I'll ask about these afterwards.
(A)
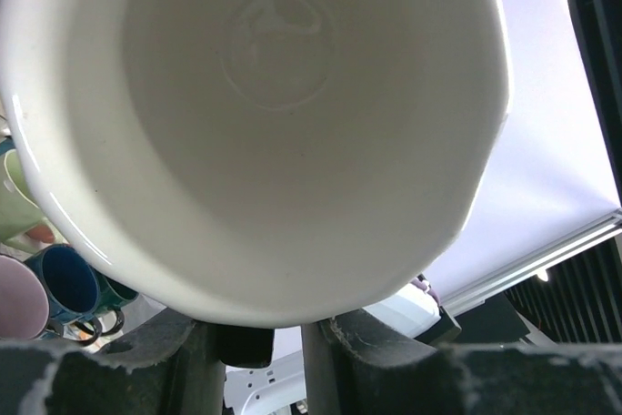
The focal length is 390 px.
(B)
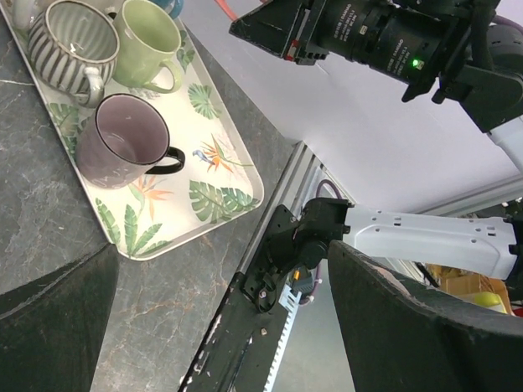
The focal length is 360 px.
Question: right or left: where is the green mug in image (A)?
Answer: Left.

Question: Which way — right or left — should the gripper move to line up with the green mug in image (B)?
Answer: Left.

